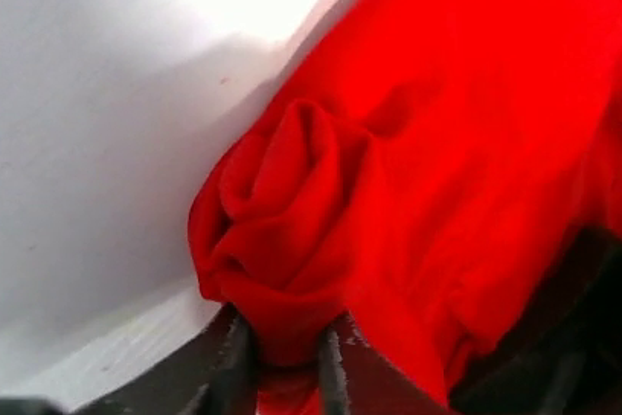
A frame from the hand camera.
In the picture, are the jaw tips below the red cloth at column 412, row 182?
yes

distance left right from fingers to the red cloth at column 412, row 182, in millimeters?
right by 34 mm

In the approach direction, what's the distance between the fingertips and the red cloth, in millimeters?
43 mm

